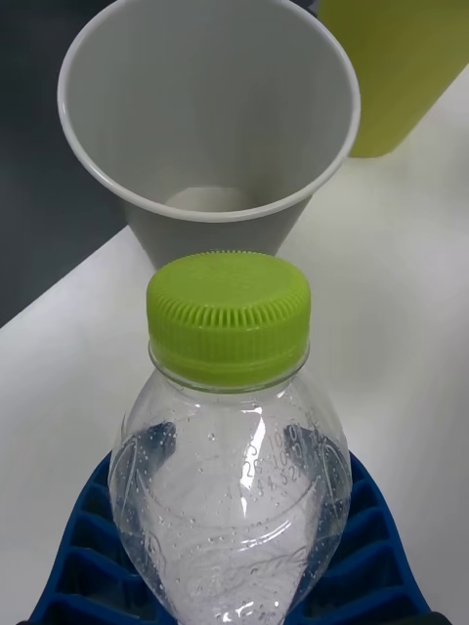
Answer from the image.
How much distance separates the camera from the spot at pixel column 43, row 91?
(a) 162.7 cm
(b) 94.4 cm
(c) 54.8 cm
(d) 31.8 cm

c

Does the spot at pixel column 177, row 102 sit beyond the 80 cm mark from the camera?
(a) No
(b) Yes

a

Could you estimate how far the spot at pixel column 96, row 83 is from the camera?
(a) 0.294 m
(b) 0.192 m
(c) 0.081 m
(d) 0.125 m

a

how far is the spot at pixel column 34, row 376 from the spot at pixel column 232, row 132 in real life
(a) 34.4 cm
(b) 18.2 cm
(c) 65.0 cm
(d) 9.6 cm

a

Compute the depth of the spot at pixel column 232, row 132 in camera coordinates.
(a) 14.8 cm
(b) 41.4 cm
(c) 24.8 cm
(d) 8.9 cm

b

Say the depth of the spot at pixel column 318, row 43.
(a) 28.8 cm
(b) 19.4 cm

a

